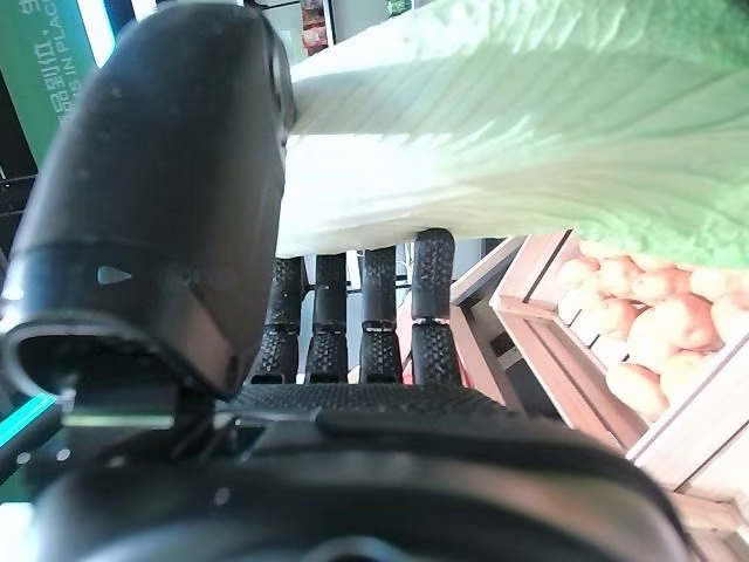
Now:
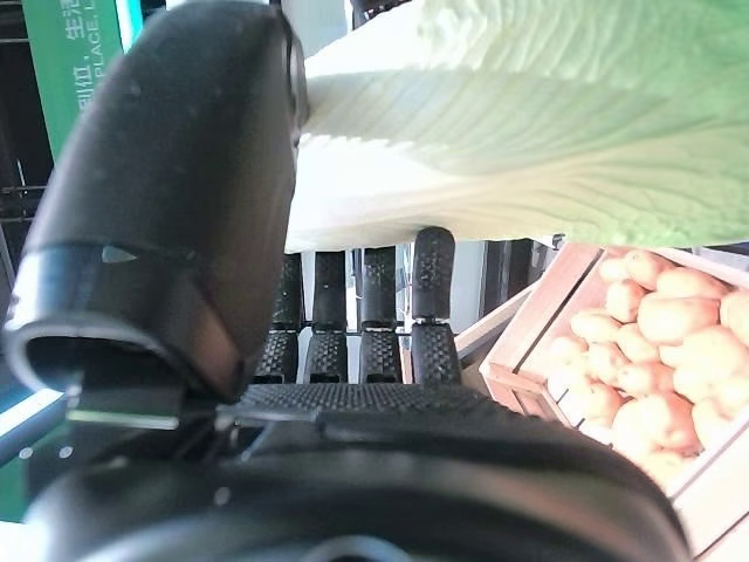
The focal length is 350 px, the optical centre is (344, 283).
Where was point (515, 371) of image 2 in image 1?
[525, 301]
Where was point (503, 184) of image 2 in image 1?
moved
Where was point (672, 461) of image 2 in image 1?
[691, 361]
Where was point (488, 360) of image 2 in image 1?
[498, 292]
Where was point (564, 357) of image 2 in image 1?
[575, 279]
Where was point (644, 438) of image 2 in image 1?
[662, 342]
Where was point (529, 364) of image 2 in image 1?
[539, 292]
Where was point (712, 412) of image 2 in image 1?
[732, 307]
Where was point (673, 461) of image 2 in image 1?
[692, 361]
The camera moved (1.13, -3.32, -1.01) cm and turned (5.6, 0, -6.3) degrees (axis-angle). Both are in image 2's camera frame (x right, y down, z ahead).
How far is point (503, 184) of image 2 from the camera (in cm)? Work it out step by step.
In image 1: it moved, so can't triangulate
Depth by eye ≈ 11.3 cm
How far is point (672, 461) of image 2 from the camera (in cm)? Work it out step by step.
In image 1: (691, 361)
Lens distortion: small
Corrected for the turn = (691, 361) rotated by (-5.6, 0, 6.3) degrees = (689, 437)
Parallax in y = 437 − 461 = -24 px
Pixels from centre = 437 − 283 = 154 px
Depth = (focal length × move down − pixels from centre × move ahead) ÷ parallax = (350 × (-3.32) − 154 × (-1.01)) ÷ (-24) = (-1162 − (-155.54)) ÷ (-24) = -1006.46 ÷ (-24) = 41.9 cm
